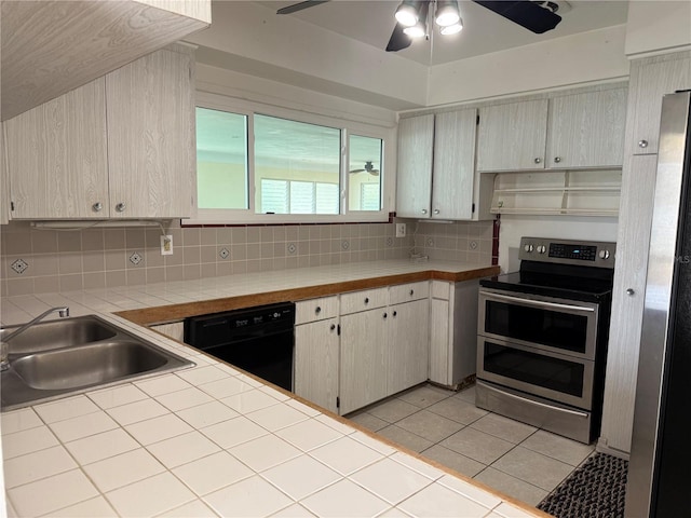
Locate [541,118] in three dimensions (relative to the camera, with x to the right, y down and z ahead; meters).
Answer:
(1.34, -0.96, 3.27)

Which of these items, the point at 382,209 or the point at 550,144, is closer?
the point at 550,144

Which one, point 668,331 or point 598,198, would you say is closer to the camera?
point 668,331

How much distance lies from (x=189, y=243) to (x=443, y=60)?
235 cm

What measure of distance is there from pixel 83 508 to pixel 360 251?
3245mm

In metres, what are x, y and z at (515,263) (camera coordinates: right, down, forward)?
(1.33, 0.04, 3.74)

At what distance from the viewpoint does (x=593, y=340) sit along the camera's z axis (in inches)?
108

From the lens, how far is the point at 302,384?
274cm

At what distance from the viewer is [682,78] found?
92.9 inches

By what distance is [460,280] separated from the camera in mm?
3426

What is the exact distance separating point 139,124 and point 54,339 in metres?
1.07

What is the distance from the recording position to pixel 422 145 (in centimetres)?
392

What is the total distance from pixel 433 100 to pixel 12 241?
9.87 ft

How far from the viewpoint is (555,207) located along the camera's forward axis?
347 centimetres

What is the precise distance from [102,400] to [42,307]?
1198 millimetres

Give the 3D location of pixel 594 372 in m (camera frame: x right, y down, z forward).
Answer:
(1.44, 0.66, 2.77)

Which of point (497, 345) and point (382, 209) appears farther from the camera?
point (382, 209)

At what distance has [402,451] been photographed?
3.07 feet

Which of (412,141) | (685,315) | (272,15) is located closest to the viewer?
(685,315)

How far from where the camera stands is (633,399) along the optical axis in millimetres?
2561

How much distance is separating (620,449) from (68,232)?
10.4 feet

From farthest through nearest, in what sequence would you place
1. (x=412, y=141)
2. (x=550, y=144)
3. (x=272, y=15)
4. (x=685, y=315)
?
(x=412, y=141) → (x=550, y=144) → (x=272, y=15) → (x=685, y=315)

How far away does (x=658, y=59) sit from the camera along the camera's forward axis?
7.93ft
